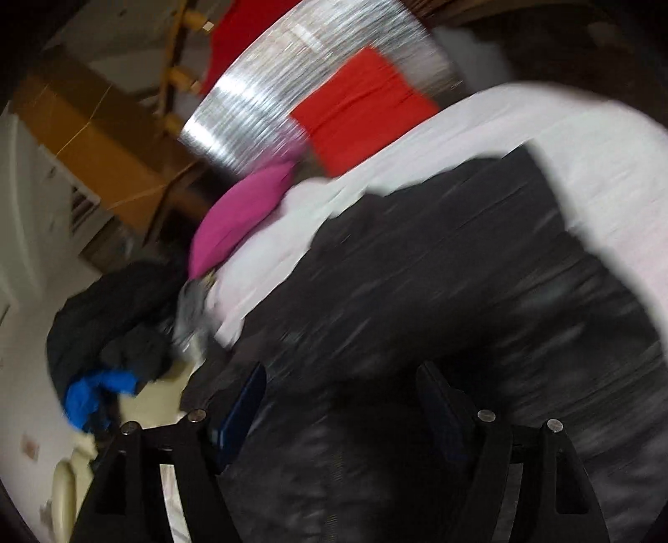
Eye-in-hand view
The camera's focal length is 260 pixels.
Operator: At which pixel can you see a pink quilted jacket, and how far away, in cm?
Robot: not in the image
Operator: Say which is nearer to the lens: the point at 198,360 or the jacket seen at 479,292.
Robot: jacket seen at 479,292
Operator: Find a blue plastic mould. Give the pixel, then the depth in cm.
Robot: not in frame
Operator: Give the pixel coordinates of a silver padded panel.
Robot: 301,96
